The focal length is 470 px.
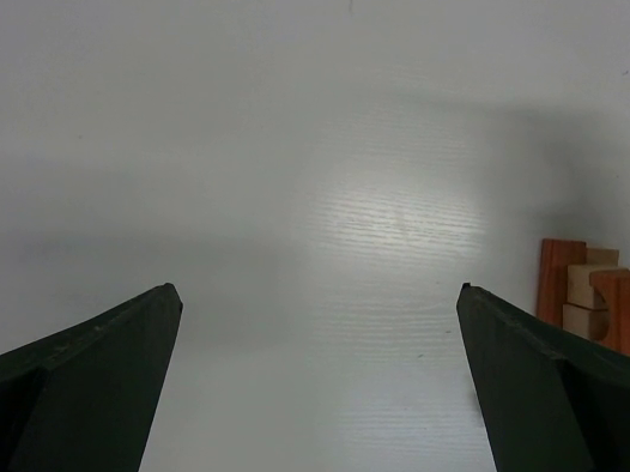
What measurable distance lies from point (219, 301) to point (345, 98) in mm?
172

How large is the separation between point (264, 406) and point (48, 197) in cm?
20.8

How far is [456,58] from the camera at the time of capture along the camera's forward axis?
1.151ft

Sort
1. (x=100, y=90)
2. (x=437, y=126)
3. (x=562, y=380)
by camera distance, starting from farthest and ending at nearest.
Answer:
(x=437, y=126)
(x=100, y=90)
(x=562, y=380)

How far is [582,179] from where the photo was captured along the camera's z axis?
36.7 centimetres

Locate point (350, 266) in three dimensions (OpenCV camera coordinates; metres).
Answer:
(0.026, 0.023, 0.348)

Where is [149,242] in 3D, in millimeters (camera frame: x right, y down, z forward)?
(-115, 5, 330)

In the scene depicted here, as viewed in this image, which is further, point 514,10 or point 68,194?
point 514,10

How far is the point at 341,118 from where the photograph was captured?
343 mm

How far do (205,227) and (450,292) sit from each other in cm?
19.0

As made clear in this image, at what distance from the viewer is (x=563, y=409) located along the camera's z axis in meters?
0.08

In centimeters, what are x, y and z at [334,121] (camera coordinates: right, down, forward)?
(1.5, -8.3, 34.2)

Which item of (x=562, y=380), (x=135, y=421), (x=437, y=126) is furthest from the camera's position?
(x=437, y=126)

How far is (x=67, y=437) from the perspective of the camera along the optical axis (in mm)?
90

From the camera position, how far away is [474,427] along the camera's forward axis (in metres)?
0.36

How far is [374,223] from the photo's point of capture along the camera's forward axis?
34.9 cm

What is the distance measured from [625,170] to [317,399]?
0.31m

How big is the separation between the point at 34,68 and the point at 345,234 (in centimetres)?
23.7

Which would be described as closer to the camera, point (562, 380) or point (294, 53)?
point (562, 380)

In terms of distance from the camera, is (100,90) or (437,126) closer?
(100,90)

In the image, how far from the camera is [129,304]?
0.12 meters

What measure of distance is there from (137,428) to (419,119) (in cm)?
29.4

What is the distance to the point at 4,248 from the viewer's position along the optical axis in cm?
31.9
